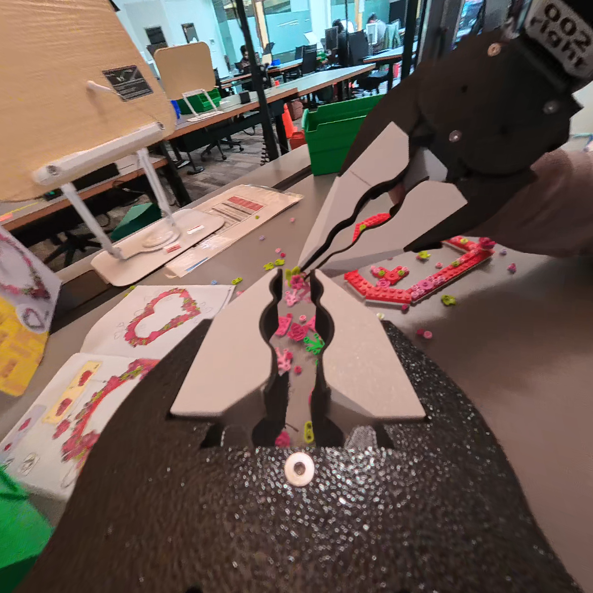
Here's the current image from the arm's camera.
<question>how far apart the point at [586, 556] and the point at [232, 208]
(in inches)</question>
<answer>23.6</answer>
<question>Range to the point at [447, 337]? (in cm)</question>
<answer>24.2</answer>
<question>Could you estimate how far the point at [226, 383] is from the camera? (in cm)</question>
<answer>7.1</answer>
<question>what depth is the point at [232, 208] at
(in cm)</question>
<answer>53.7</answer>
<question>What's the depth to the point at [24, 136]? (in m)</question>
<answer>0.294</answer>
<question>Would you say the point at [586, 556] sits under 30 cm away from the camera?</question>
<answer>yes</answer>
